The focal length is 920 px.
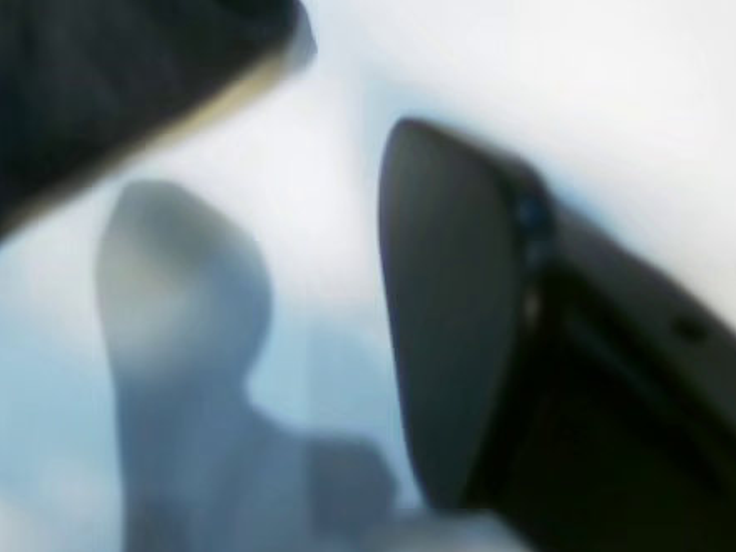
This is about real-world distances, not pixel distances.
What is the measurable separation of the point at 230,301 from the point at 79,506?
0.047 meters

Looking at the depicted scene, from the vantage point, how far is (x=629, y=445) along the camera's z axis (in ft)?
0.264

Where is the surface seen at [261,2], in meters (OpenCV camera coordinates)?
(-0.017, -0.042, 0.141)

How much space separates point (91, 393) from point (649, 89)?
0.098m

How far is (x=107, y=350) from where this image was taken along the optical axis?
0.151 m

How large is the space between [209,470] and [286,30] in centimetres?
7.3

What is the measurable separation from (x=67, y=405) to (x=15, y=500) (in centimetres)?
2.1

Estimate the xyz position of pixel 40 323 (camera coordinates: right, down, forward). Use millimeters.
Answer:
(-56, 8, 151)

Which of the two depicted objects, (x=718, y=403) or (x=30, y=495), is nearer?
(x=718, y=403)

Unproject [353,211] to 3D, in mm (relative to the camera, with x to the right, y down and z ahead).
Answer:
(-3, -10, 144)

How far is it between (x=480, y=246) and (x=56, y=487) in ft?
0.322

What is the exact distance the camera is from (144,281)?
0.149 metres

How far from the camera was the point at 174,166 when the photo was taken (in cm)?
14.6

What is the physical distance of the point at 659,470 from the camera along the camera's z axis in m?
0.077

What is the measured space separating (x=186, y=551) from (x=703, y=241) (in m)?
0.093

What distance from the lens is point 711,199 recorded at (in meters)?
0.140

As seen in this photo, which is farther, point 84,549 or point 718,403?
point 84,549

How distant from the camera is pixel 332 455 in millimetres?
150

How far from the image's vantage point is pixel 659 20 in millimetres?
137

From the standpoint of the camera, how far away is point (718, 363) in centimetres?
8.1
